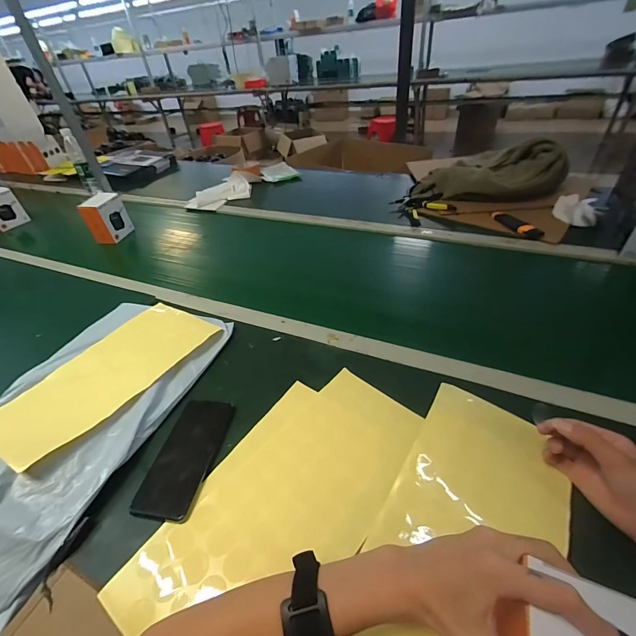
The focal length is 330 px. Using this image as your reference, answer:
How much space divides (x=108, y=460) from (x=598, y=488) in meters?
0.555

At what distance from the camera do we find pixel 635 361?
2.771 ft

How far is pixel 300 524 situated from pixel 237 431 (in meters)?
0.150

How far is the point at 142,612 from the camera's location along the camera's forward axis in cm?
31.2

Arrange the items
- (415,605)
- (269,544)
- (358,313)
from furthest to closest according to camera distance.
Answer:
(358,313) > (269,544) > (415,605)

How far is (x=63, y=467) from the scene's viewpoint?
0.395 m

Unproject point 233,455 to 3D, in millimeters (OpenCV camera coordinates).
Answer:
(-110, 179, 426)

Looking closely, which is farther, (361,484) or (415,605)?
(361,484)

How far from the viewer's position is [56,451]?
400 mm

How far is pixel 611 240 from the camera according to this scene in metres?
0.768

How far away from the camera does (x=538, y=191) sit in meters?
0.881

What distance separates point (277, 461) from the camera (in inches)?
16.22

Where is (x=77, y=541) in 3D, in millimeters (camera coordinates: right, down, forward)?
(-268, 248, 363)

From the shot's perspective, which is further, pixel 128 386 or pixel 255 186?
pixel 255 186

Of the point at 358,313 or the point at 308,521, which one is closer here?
the point at 308,521

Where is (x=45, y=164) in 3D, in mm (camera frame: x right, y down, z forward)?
(-1350, -759, 1618)

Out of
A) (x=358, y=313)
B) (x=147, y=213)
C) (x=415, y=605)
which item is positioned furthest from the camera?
(x=147, y=213)

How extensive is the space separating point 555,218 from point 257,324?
2.622 ft

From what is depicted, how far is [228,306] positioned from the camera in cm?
66.8

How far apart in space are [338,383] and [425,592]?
281 millimetres

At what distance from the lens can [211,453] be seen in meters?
0.428

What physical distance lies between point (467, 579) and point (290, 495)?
0.208 meters

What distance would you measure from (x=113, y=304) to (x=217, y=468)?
0.489 m
